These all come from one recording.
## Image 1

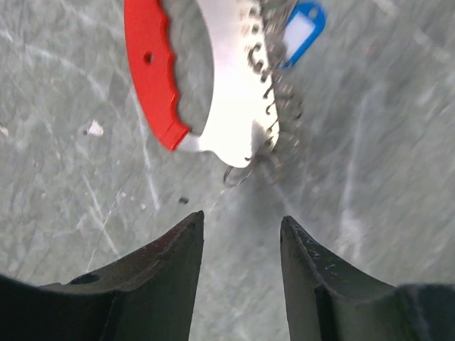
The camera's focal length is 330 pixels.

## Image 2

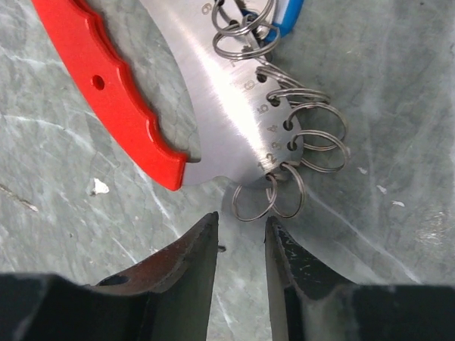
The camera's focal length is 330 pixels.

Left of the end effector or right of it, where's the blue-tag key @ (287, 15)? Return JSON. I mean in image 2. {"answer": "right"}
